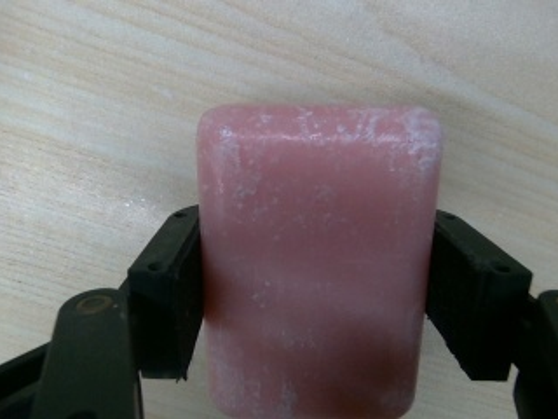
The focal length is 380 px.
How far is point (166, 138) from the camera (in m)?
0.108
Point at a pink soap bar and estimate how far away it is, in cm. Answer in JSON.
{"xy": [318, 173], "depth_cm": 7.2}
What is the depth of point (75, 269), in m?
0.118
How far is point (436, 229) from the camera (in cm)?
8.4
